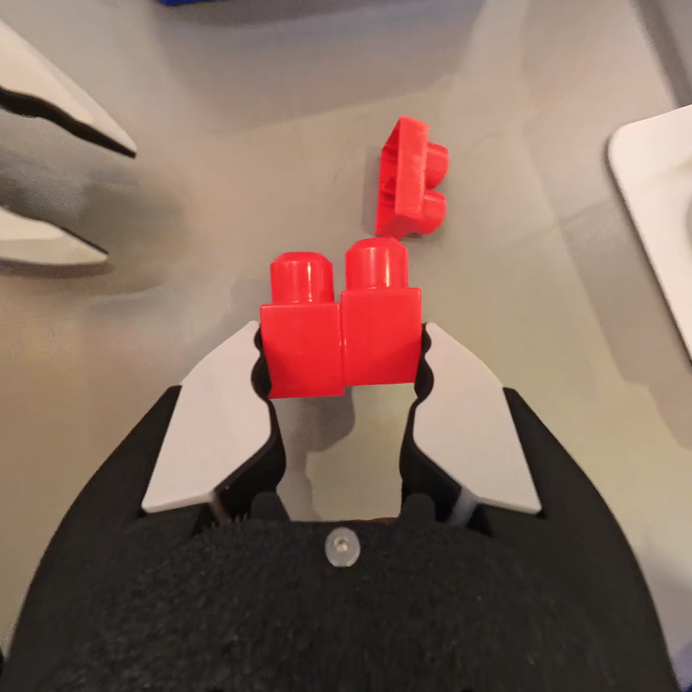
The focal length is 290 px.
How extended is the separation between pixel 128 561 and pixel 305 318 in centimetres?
8.2

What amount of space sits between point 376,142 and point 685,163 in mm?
268

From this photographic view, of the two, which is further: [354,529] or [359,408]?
[359,408]

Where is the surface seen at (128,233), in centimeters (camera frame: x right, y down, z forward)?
(-13.3, -6.9, 17.7)

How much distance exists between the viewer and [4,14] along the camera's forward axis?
0.575ft

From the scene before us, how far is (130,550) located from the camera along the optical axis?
0.052m

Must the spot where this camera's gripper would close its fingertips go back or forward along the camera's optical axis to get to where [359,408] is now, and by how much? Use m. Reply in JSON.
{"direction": "forward", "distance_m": 0.048}

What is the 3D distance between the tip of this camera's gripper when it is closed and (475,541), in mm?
106

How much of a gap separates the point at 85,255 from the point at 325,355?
126 mm

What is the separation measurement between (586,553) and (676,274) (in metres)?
0.304

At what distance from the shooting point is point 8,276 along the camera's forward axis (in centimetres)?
16.5

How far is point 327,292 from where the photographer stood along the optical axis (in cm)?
11.9

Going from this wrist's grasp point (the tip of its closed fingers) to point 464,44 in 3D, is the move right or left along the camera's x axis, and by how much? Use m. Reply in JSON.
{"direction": "right", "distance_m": 0.092}

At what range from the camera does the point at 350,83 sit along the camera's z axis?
0.208 m

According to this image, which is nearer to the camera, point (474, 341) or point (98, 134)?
point (98, 134)

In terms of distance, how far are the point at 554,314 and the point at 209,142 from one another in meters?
0.272

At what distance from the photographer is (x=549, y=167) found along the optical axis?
9.00 inches

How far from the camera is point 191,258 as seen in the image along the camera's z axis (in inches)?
7.17

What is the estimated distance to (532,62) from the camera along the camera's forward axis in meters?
0.233

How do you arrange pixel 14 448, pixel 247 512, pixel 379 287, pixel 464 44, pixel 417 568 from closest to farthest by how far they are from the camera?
pixel 417 568
pixel 247 512
pixel 379 287
pixel 14 448
pixel 464 44

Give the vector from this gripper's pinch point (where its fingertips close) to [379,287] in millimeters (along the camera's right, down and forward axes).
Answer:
(14, -13, -29)

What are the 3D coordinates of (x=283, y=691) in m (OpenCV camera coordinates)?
(-0.008, 0.043, 0.036)

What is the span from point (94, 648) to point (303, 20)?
1.043 ft

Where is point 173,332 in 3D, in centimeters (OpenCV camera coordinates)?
(-10.5, -0.8, 17.7)

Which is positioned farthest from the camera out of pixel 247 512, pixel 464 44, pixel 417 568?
pixel 464 44

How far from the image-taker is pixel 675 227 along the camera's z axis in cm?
23.8
